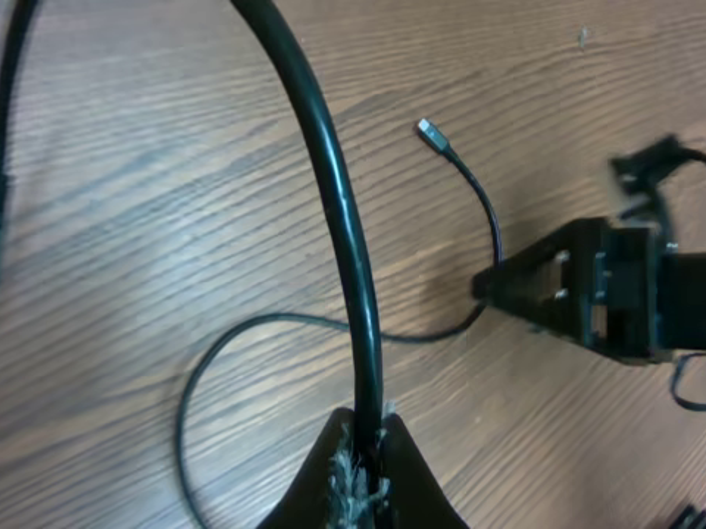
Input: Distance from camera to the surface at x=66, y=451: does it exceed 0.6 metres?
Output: no
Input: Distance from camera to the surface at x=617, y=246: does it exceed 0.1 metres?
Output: yes
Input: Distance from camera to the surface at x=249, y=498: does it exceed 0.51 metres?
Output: no
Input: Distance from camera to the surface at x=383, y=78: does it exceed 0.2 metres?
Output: yes
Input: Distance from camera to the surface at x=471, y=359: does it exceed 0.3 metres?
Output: yes
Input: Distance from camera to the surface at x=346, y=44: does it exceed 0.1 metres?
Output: yes
